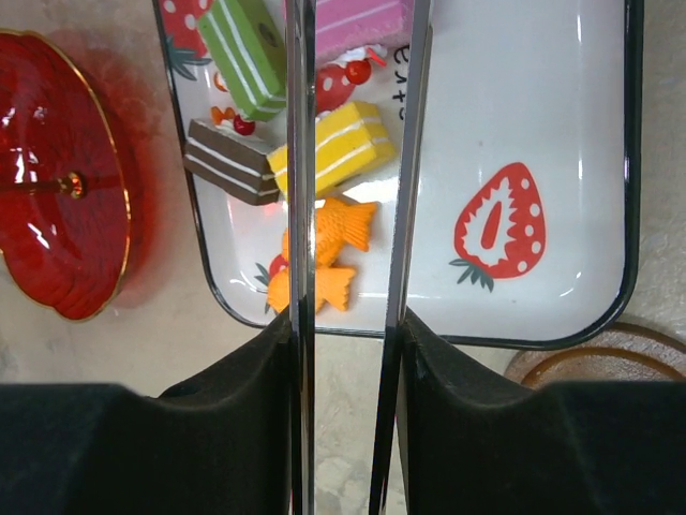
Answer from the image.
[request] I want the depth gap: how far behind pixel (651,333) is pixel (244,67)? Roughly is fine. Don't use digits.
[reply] four centimetres
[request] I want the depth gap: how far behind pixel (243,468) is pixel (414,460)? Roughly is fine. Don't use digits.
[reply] two centimetres
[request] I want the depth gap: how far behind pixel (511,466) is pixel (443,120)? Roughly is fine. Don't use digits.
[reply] eighteen centimetres
